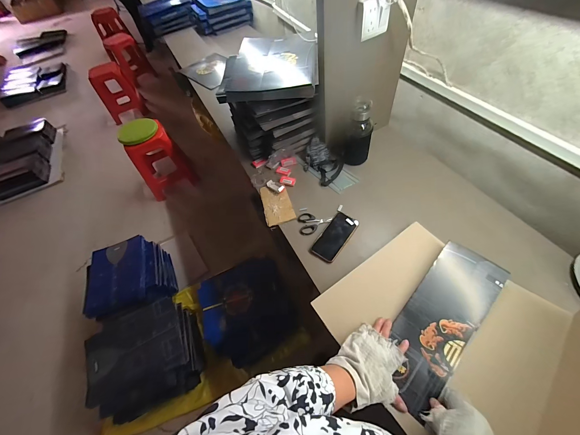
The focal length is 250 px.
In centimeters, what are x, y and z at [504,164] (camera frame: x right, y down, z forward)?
(70.0, -17.3, 79.8)

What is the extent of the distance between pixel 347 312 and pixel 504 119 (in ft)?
2.412

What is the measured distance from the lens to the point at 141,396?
1.127m

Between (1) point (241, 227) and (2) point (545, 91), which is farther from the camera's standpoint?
(1) point (241, 227)

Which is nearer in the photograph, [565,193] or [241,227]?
[565,193]

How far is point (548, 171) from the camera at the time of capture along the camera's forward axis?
27.28 inches

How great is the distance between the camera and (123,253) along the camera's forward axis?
153.8 cm

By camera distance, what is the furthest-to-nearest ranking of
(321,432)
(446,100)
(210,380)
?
(210,380) > (446,100) > (321,432)

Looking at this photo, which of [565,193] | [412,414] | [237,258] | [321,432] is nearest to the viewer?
[321,432]

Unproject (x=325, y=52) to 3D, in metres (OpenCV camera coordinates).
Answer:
(0.097, -0.451, 0.669)

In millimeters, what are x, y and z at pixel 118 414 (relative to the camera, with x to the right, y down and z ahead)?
(-774, 888, 1105)

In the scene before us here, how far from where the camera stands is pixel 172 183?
232.8cm

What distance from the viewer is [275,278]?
128.2cm

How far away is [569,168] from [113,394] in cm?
181.0

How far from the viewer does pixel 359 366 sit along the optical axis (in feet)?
1.536

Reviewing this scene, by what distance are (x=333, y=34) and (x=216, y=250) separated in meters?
1.370

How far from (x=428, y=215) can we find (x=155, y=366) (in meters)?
1.312

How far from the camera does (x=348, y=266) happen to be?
2.236 ft

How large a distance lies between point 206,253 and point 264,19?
1819mm

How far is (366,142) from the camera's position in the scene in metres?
0.859

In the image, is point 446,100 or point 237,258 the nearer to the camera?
point 446,100

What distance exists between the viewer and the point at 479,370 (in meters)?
0.567

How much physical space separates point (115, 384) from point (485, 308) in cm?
141.7
